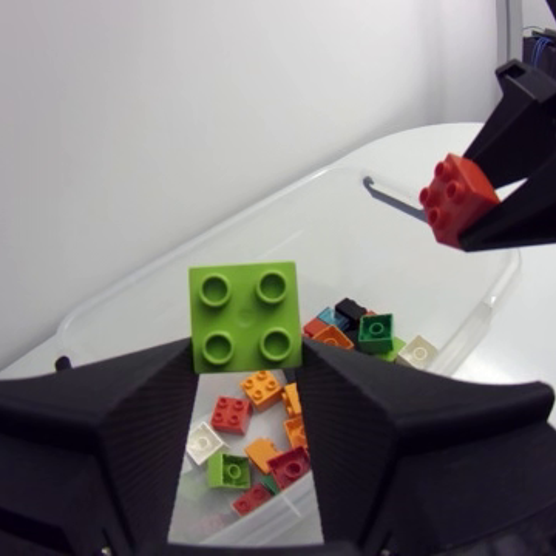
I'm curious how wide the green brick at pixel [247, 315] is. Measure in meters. roughly 0.030m
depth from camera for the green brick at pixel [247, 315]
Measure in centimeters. roughly 9.5cm
